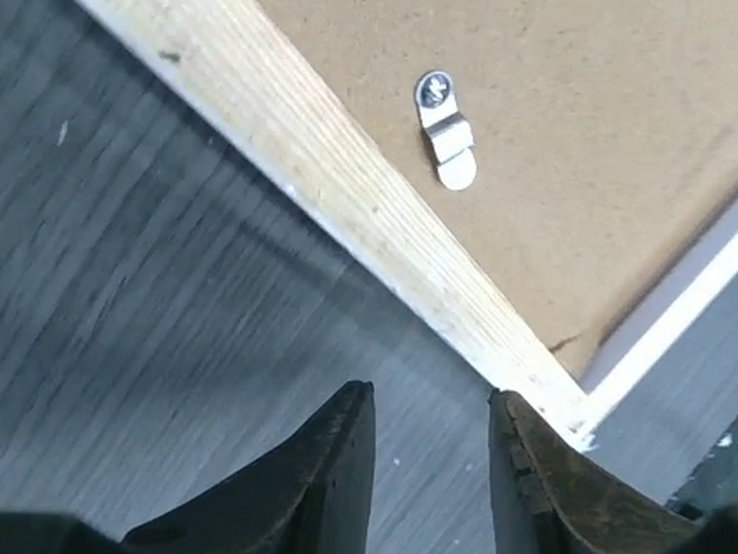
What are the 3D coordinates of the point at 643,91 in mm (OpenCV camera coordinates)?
(59, -40, 153)

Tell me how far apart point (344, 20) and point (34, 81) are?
44 millimetres

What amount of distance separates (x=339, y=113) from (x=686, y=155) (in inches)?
4.10

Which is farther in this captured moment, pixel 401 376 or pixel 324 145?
pixel 401 376

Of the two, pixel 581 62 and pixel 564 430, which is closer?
pixel 581 62

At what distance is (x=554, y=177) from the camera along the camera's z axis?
15.2cm

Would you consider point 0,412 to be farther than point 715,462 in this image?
No

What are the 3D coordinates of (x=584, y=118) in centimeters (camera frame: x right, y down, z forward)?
(4.5, -3.3, 14.8)

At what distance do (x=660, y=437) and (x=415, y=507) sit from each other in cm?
11.8

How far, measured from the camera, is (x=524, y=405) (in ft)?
0.413

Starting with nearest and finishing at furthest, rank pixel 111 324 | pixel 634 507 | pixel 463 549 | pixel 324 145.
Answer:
pixel 634 507
pixel 324 145
pixel 111 324
pixel 463 549

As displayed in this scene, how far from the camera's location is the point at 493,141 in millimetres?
138

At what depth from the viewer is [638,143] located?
0.161 meters

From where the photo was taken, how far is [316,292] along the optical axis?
0.149 metres

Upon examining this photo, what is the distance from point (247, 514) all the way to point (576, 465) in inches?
1.74

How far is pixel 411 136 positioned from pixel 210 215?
0.123 feet

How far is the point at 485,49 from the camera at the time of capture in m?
0.127

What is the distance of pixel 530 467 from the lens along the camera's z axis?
0.095m

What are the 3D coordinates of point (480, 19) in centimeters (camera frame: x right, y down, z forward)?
(1.9, -4.4, 12.4)

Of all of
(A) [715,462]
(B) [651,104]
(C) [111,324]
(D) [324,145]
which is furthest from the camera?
(A) [715,462]

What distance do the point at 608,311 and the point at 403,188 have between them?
9.0cm

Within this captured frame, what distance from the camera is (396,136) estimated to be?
12.7cm

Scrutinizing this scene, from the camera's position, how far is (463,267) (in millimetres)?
139
